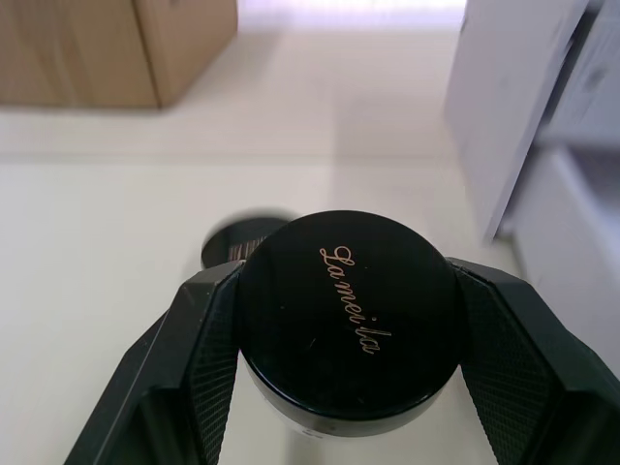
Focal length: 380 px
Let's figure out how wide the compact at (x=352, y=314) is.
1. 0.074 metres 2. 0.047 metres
2.
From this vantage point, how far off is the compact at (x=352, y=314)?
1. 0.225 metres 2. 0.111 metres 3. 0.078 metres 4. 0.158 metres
3.
